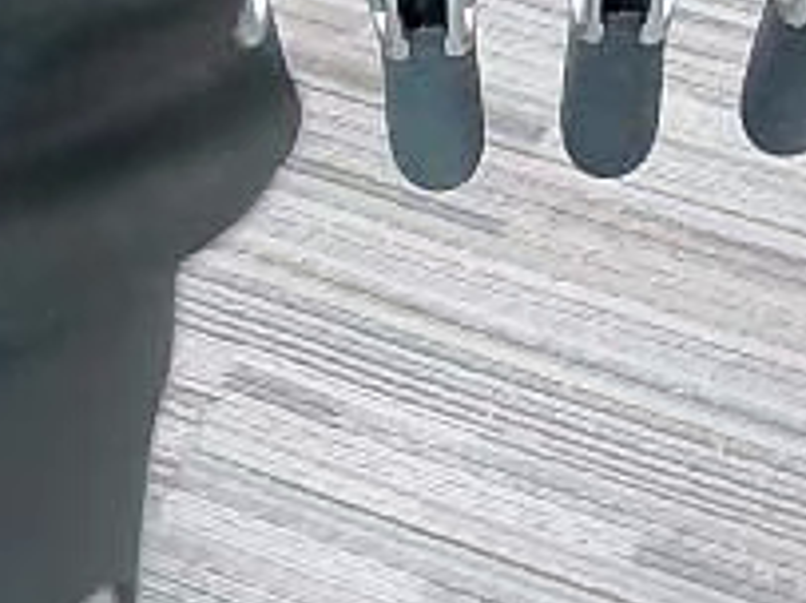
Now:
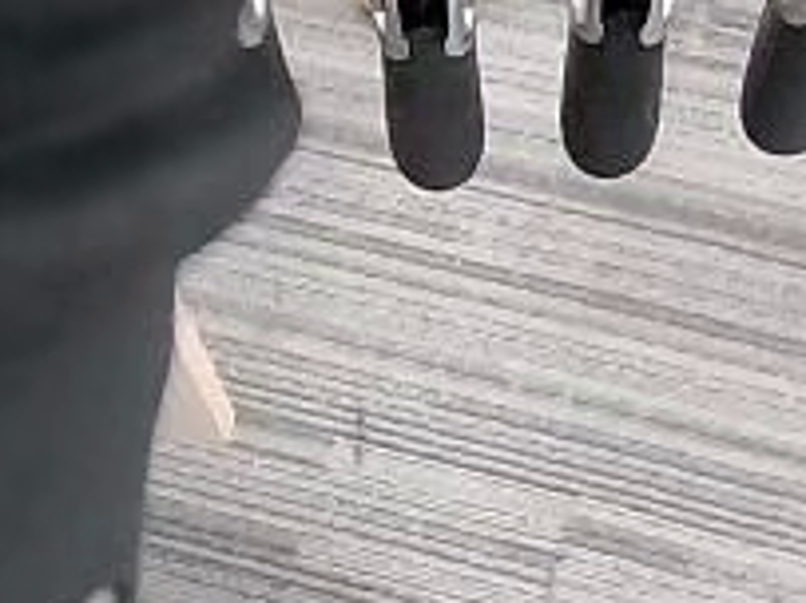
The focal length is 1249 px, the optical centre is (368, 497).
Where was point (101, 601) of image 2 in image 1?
on the gripper
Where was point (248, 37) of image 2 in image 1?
on the gripper
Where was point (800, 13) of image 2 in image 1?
on the gripper
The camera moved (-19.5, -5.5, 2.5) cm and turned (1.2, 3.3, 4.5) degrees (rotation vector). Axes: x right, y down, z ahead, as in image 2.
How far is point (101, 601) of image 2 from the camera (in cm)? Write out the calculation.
Same point in image 1: it moves with the camera, so can't triangulate
Depth ≈ 6.9 cm
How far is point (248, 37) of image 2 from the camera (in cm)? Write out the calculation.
Same point in image 1: it moves with the camera, so can't triangulate
Depth ≈ 6.2 cm
